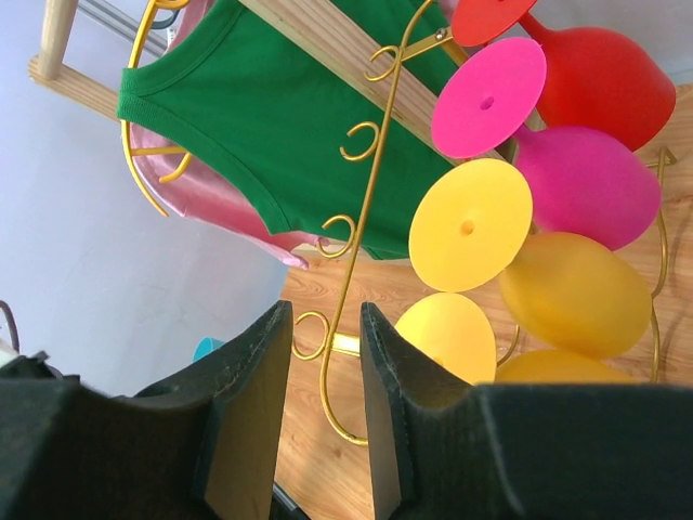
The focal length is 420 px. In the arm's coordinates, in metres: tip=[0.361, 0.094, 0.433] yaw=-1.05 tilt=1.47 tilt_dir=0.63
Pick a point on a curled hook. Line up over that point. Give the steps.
Curled hook: pixel (362, 125)
Spot straight below the gripper: (654, 439)
Gap right in the image ≈ -0.049 m
Gap up in the image ≈ 0.198 m
Image right, in the arm's axes = (cos(yaw), sin(yaw)) = (cos(-1.05), sin(-1.05)) = (0.498, -0.867)
Image up, in the arm's axes = (-sin(yaw), cos(yaw)) = (0.867, 0.498)
Move = gap right × image right + gap up × image up = -0.049 × (0.498, -0.867) + 0.198 × (0.867, 0.498) = (0.147, 0.141) m
Target = tip + move = (0.361, 0.094) + (0.147, 0.141) = (0.508, 0.235) m
Length of the move = √(0.147² + 0.141²) = 0.204 m
Lined up already (within 0.02 m)? 0.204 ≥ 0.02, so no
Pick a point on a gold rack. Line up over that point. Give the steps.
Gold rack: pixel (422, 48)
Spot straight below the gripper: (654, 439)
Gap right in the image ≈ 0.010 m (measured parallel to the ground, though from here the point appears left of the landing spot)
Gap up in the image ≈ 0.237 m
Image right, in the arm's axes = (cos(yaw), sin(yaw)) = (cos(-1.05), sin(-1.05)) = (0.498, -0.867)
Image up, in the arm's axes = (-sin(yaw), cos(yaw)) = (0.867, 0.498)
Move = gap right × image right + gap up × image up = 0.010 × (0.498, -0.867) + 0.237 × (0.867, 0.498) = (0.210, 0.109) m
Target = tip + move = (0.361, 0.094) + (0.210, 0.109) = (0.571, 0.203) m
Length of the move = √(0.210² + 0.109²) = 0.237 m
Lined up already (within 0.02 m)? 0.237 ≥ 0.02, so no
